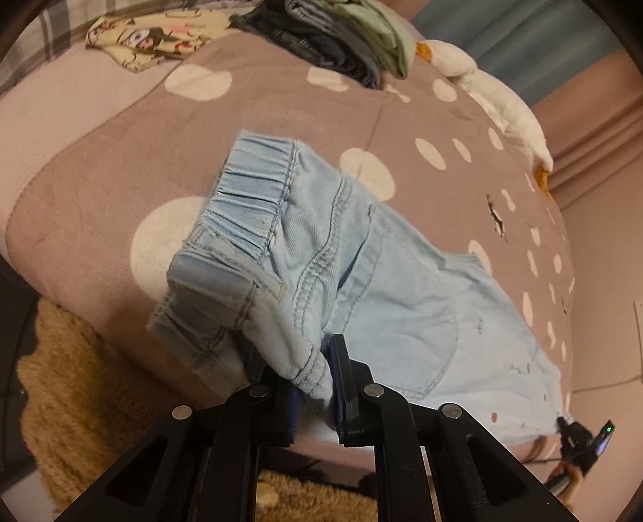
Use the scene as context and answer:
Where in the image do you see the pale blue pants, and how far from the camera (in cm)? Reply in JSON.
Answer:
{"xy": [359, 282], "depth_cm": 15.3}

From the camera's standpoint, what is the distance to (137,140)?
0.14 m

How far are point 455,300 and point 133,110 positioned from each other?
34.2 centimetres

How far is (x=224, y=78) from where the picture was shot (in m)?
0.21

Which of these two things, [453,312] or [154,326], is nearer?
[154,326]

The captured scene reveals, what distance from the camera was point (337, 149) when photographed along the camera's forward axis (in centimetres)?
24.0

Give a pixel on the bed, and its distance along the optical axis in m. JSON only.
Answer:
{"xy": [110, 166], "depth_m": 0.124}

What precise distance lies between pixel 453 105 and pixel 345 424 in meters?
0.69

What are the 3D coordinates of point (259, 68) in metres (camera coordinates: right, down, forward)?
(-0.073, -0.235, 0.238)

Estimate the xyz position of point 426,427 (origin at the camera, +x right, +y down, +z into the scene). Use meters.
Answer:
(0.032, 0.049, 0.060)

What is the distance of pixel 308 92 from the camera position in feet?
0.86

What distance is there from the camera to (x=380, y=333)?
0.16 meters

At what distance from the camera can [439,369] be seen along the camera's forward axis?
0.18 m

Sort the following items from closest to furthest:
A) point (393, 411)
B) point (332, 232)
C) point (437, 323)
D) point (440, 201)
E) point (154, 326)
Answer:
point (393, 411) → point (154, 326) → point (332, 232) → point (437, 323) → point (440, 201)

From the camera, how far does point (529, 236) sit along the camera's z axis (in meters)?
0.55

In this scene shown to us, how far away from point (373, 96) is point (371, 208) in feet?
0.95

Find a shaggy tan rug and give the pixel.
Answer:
(81,390)

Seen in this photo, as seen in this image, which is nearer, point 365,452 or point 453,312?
point 365,452

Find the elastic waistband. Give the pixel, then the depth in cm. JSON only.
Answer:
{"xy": [251, 199], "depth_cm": 12.0}

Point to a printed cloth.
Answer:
[152,38]

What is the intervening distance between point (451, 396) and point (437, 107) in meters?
0.59

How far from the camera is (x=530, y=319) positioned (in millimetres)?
358
